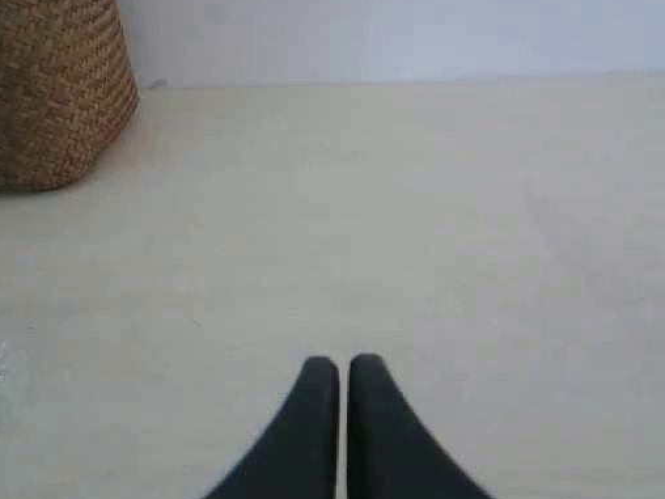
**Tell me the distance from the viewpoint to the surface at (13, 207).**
0.506 m

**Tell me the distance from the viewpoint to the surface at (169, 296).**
0.408 m

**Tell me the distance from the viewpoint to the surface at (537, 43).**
0.632 m

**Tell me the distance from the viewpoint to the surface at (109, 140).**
0.561 m

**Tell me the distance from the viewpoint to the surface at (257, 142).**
0.573 m

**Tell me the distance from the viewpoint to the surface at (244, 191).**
0.504 m

